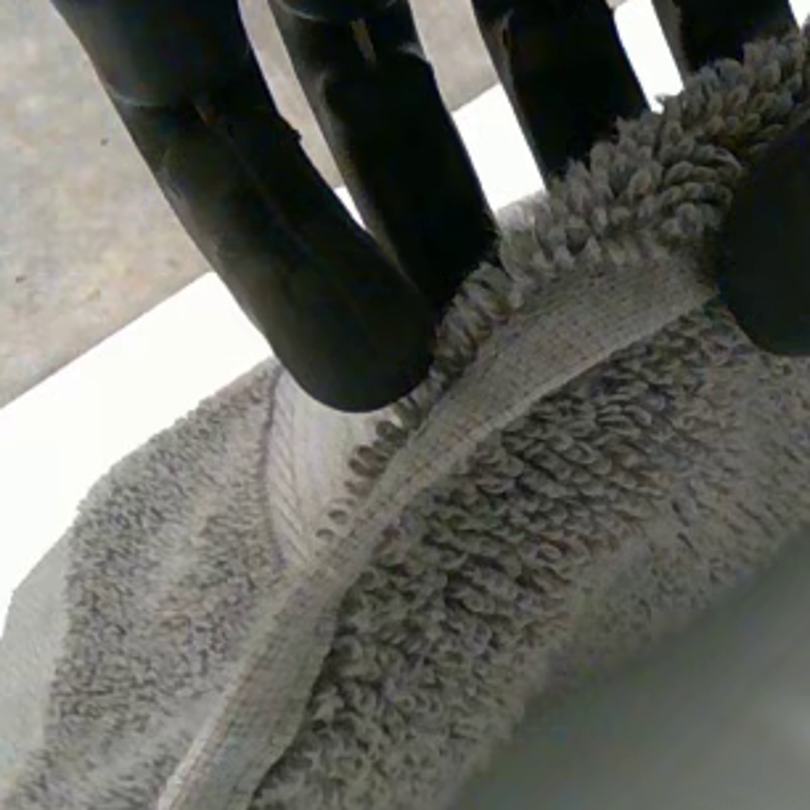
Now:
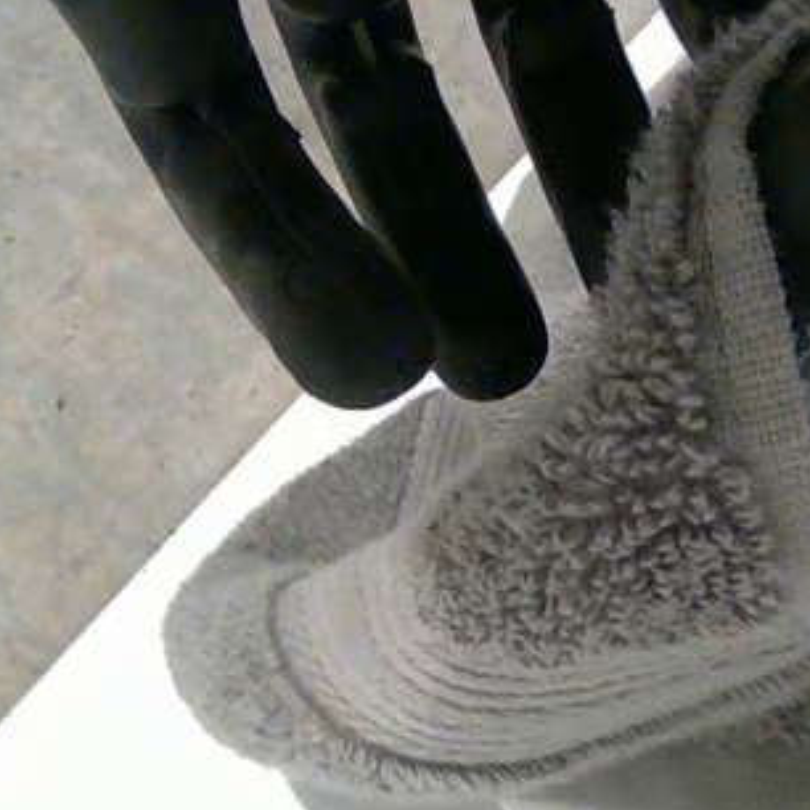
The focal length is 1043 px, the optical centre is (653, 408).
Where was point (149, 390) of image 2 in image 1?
out of view
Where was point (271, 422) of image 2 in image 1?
[108, 333]
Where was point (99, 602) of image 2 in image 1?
out of view
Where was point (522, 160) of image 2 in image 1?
[460, 110]
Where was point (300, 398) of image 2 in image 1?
[149, 313]
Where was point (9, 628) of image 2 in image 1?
out of view
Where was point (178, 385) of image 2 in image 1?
[5, 266]
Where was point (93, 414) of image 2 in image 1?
out of view
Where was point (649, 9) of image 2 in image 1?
out of view
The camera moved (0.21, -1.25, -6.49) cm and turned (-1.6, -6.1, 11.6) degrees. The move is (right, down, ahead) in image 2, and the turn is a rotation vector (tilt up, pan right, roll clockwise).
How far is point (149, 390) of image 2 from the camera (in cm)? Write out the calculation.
Same point in image 1: out of view, so can't triangulate
Estimated depth ≈ 63.3 cm
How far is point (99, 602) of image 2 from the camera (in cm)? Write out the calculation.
Same point in image 1: out of view, so can't triangulate
Estimated depth ≈ 62.6 cm
